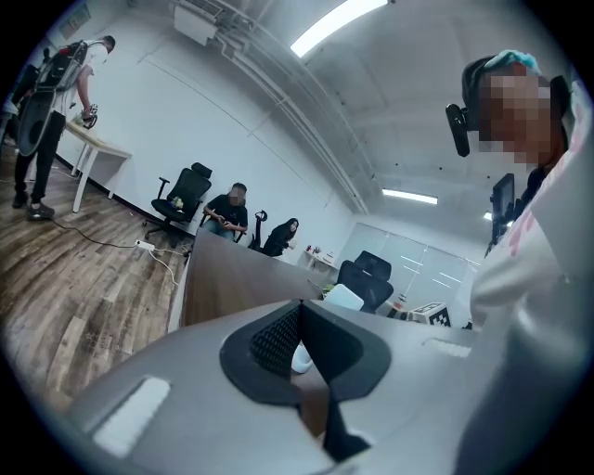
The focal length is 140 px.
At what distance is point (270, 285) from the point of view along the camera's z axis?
1.682ft

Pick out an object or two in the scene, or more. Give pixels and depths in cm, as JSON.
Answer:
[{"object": "brown table", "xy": [232, 278], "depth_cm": 39.6}]

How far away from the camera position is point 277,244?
221.9 centimetres

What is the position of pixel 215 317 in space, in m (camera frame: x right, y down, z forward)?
(-0.161, 0.164, 0.223)

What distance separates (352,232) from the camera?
14.433ft

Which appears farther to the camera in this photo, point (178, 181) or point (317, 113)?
point (317, 113)

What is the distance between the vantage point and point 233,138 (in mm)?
1996

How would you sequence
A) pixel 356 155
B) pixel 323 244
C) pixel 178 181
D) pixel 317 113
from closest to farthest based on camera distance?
pixel 178 181 → pixel 317 113 → pixel 356 155 → pixel 323 244

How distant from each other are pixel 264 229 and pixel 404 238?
11.634ft

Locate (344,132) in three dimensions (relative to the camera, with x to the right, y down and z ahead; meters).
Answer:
(1.065, -2.349, 2.762)

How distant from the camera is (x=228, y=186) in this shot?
221.6 cm

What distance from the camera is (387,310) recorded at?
2.548 m

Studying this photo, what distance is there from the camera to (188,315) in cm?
18.6

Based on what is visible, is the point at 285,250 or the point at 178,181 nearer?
the point at 178,181

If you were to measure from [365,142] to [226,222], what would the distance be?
3524 mm

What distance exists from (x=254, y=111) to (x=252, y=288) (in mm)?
2952

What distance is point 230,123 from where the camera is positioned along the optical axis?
6.162ft

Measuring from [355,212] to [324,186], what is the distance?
1741 millimetres
